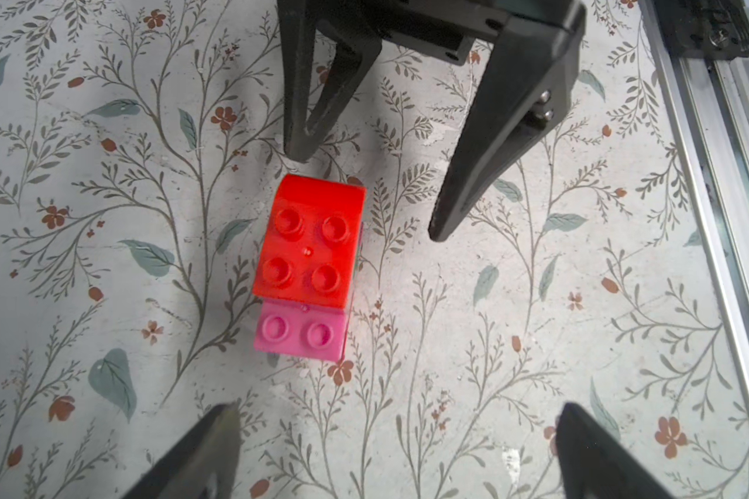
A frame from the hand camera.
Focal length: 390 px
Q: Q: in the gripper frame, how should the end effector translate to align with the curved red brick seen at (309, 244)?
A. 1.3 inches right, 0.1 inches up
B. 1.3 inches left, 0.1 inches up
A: B
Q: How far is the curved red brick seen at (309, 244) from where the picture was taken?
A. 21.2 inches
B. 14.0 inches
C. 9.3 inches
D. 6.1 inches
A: D
